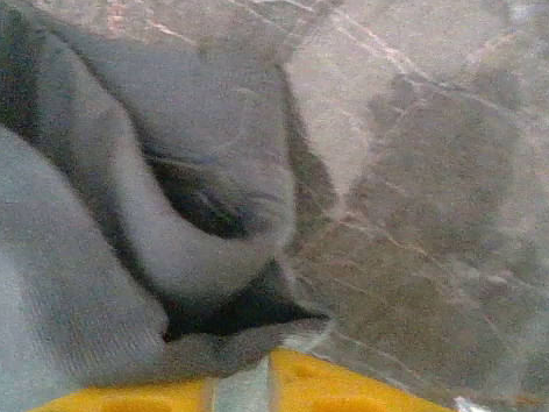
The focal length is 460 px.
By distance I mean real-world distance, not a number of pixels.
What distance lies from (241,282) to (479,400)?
0.056m

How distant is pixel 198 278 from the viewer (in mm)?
86

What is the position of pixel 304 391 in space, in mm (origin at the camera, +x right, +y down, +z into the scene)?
(5, 29, 73)

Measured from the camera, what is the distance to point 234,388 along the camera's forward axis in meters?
0.115

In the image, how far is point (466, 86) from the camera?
8.9 centimetres

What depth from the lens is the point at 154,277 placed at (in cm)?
8.6

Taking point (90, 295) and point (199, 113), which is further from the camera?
point (199, 113)

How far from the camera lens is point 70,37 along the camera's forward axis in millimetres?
112

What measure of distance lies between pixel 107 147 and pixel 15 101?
1.13 inches

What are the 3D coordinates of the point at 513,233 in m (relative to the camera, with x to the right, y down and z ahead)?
(0.046, 0.005, 0.091)

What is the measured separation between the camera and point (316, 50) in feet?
0.315

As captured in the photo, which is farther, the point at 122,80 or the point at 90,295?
the point at 122,80

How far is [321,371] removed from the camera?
81 mm

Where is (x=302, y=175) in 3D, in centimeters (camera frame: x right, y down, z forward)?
(0.6, -0.7, 10.1)

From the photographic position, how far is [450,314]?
96mm

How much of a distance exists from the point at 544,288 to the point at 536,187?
0.019 metres

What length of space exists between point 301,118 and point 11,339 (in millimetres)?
74

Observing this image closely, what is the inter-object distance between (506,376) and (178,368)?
6.6cm

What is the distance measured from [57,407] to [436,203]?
0.077 meters

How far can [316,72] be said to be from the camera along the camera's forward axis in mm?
97

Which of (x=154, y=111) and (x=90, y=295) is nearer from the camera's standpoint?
(x=90, y=295)
